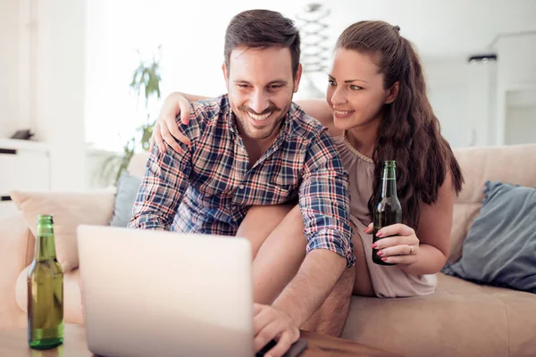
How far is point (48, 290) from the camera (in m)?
0.886
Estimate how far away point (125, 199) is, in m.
2.186
